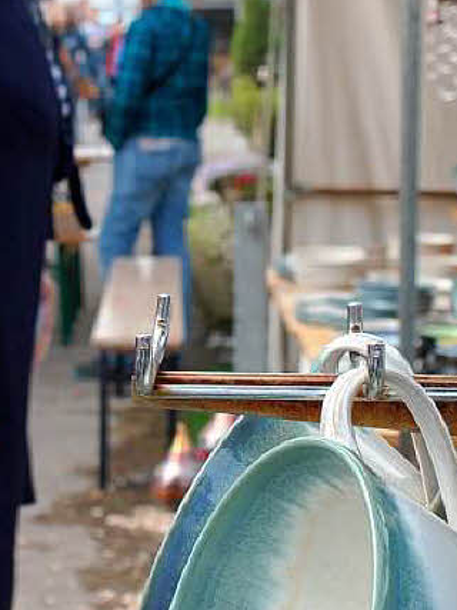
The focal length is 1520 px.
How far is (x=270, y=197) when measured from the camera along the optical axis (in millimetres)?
6951

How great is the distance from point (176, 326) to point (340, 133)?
119 centimetres

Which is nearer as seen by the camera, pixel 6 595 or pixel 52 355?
pixel 6 595

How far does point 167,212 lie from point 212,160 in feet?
16.5

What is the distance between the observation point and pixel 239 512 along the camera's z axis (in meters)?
0.63

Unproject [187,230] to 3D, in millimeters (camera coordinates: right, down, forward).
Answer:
(-200, -364, 7466)

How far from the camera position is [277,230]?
5.61 m

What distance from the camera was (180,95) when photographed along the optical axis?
6.30m

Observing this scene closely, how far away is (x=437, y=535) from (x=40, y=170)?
112cm

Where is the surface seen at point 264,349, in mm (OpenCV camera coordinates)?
(128, 155, 5427)

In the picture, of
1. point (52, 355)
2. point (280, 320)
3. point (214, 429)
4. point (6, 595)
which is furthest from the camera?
point (52, 355)

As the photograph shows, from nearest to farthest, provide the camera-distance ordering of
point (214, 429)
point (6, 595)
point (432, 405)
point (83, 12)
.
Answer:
1. point (432, 405)
2. point (6, 595)
3. point (214, 429)
4. point (83, 12)

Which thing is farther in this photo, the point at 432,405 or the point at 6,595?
the point at 6,595

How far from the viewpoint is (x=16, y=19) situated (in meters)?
1.58

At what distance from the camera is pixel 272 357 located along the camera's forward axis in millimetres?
5040

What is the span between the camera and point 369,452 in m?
0.63

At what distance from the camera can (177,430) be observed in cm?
449

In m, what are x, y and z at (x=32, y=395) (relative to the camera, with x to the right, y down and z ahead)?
(-0.78, 0.36, 6.10)

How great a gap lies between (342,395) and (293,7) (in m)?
4.85

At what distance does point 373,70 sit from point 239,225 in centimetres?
109

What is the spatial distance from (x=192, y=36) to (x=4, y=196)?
192 inches

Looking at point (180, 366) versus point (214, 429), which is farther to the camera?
point (180, 366)

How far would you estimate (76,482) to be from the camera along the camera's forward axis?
488cm
